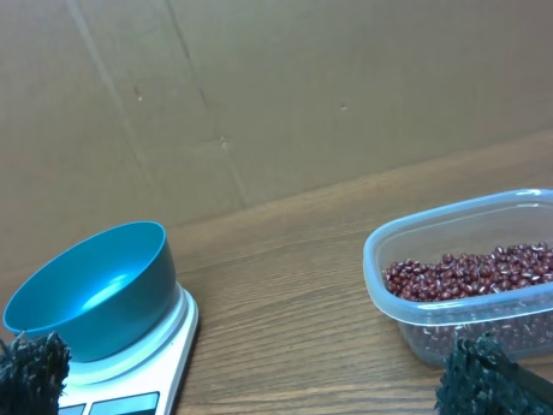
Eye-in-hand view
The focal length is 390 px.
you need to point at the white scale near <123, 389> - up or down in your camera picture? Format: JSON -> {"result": "down"}
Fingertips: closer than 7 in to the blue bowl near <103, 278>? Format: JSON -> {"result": false}
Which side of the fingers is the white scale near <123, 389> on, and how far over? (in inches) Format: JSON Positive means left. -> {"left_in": 4.8}
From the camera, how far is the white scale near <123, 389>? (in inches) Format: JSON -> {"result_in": 13.4}
